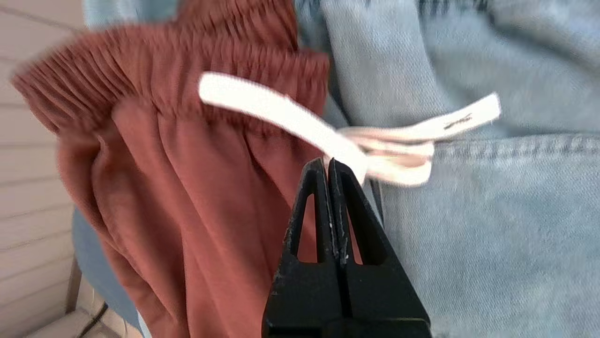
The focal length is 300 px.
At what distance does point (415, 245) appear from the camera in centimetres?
17.8

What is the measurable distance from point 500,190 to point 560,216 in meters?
0.031

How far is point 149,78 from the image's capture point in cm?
14.2

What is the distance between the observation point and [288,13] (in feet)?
0.487

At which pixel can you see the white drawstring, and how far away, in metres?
(375, 145), 0.160 metres

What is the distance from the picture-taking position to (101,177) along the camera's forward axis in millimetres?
163

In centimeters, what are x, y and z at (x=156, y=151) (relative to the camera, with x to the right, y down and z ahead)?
(-7.3, -0.9, 15.2)

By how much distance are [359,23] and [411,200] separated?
98mm

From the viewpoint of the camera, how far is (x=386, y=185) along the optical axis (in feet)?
0.573

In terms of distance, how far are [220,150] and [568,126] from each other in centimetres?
16.9

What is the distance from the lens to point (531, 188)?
0.510ft

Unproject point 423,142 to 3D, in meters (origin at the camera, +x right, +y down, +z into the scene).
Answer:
(0.063, -0.014, 0.156)

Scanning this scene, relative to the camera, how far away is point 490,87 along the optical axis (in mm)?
148

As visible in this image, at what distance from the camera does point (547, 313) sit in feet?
0.530

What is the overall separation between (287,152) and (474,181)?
102 millimetres
